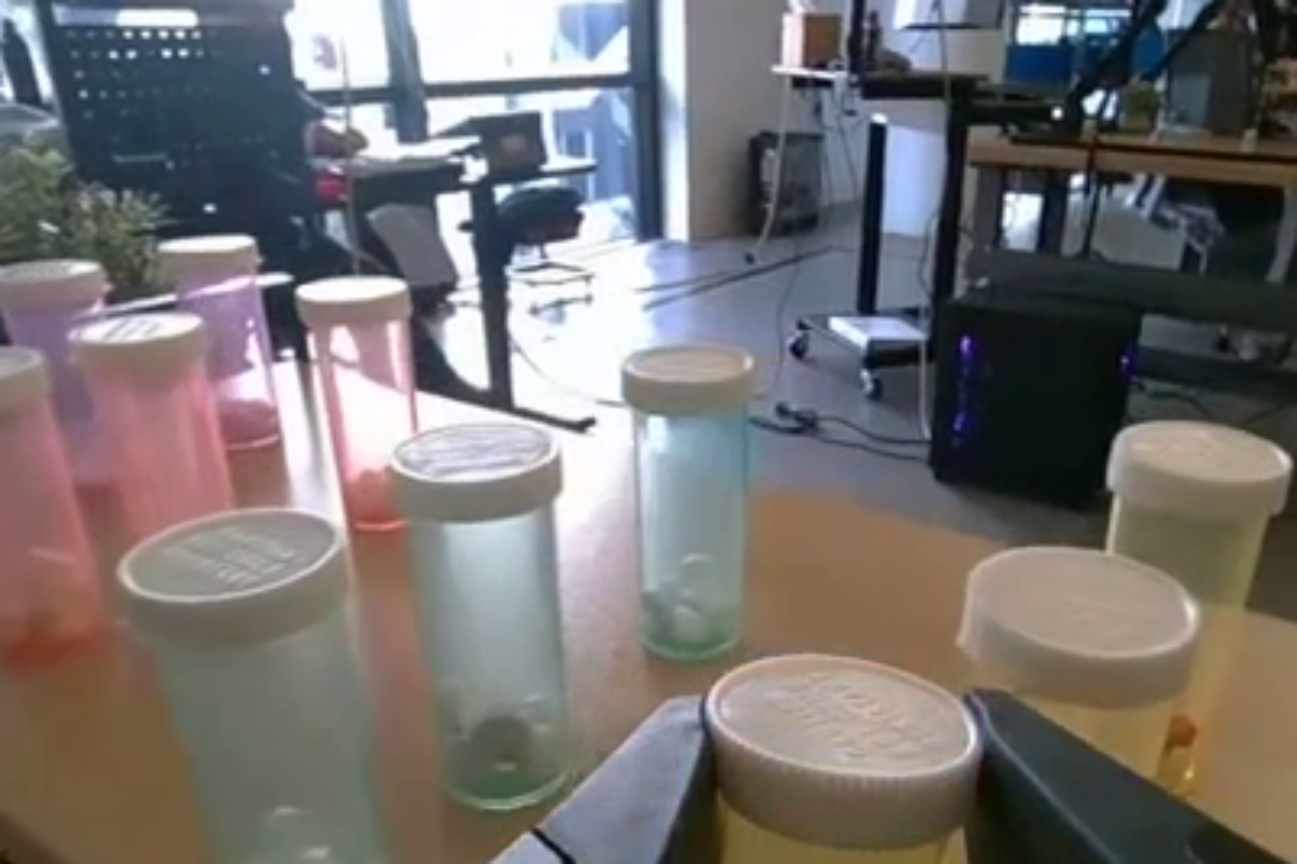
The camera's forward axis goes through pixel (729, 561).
**Relative to the camera, what is the 3D location of the bottle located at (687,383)? Give three values in cm along the axes x right, y down, z forward.**
(-1.1, -3.2, 19.3)

